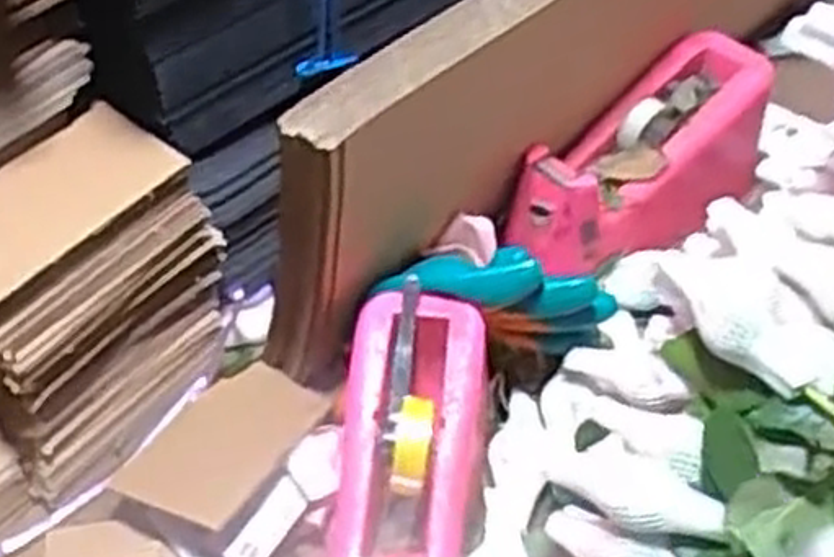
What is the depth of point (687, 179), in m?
0.682
